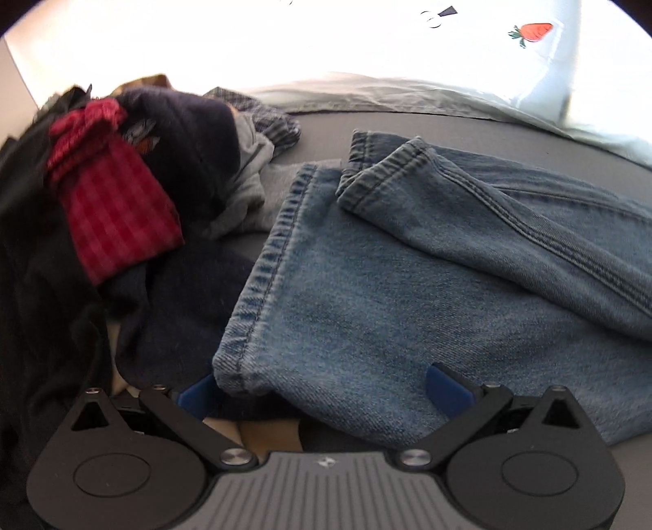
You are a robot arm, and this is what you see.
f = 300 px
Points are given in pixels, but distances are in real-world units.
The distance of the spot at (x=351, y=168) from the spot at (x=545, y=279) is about 166 millimetres.
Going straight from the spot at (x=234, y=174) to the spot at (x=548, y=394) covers 228 millimetres.
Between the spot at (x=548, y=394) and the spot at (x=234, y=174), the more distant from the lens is the spot at (x=234, y=174).
